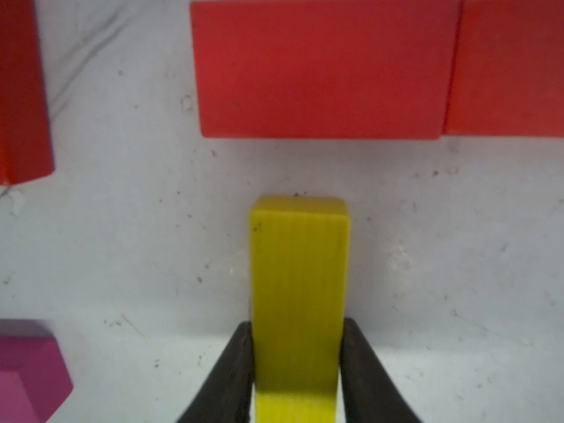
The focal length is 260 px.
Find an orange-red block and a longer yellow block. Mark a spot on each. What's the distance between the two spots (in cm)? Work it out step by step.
Orange-red block: pixel (562, 62), depth: about 5.7 cm
Longer yellow block: pixel (300, 229), depth: about 7.2 cm
Difference in the image plane: about 6.8 cm
Depth difference = 7.2 - 5.7 = 1.5 cm
Straight-line distance = sqrt(difference in the image plane^2 + depth difference^2) = sqrt(6.8^2 + 1.5^2) = 7.0 cm
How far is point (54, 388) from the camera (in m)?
0.110
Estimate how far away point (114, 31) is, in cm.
7.7
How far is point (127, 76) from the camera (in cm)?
8.0
